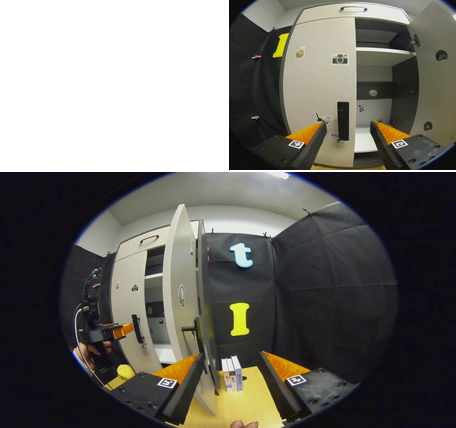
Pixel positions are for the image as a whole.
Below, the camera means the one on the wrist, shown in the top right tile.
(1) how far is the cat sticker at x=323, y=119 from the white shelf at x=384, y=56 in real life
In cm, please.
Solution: 35.4 centimeters
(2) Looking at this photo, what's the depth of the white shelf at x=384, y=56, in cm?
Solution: Roughly 33.3 centimeters from the viewpoint.
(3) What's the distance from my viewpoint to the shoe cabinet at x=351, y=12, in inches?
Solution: It's 10.5 inches away.
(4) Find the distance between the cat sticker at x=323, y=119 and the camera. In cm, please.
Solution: I'd say 27.0 centimeters.
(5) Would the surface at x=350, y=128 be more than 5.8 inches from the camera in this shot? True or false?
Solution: True.
